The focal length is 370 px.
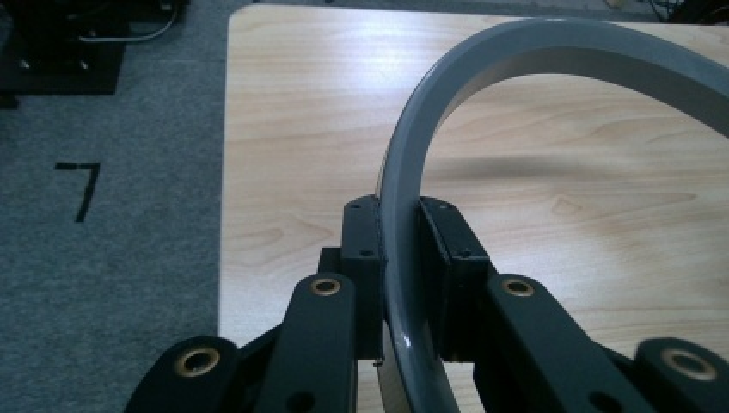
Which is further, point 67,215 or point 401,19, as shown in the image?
point 67,215

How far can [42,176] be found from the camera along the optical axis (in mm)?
894

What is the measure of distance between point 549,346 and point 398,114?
0.208 m

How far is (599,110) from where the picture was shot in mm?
281

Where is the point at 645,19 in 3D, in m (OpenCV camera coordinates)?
(1.269, -0.841, 1.668)

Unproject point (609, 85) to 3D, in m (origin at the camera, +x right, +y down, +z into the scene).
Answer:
(0.198, -0.098, 0.299)

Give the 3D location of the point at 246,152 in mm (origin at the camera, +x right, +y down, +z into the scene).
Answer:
(-68, -31, 215)

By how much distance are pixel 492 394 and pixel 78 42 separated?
142.7cm

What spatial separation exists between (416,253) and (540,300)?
3.4 cm

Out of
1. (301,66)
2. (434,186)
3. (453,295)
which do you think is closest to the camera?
(453,295)

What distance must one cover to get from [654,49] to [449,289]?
174mm

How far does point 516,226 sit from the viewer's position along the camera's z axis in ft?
0.712

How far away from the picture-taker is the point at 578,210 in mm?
229

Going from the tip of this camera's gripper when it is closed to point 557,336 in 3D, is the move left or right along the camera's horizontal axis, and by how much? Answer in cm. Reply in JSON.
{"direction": "right", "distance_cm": 2.1}

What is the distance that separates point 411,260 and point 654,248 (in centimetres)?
20.9

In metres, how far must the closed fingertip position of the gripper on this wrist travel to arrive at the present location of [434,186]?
0.116

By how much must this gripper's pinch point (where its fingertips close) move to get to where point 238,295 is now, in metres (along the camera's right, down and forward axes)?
(-0.069, 0.034, 0.062)

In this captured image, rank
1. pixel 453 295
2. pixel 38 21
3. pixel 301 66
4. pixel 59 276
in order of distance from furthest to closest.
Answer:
pixel 38 21
pixel 59 276
pixel 301 66
pixel 453 295

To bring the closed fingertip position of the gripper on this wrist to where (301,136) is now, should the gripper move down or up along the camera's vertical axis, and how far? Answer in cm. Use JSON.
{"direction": "up", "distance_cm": 5.0}

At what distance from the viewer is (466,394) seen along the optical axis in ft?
0.555

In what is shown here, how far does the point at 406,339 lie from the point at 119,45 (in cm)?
138.3

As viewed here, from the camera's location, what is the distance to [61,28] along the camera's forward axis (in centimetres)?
104.8

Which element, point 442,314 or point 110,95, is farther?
point 110,95

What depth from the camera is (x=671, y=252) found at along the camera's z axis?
0.224 metres

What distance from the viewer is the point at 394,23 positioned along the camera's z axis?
297 millimetres

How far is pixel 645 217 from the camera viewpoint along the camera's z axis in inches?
9.25

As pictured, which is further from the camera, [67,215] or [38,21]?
[38,21]
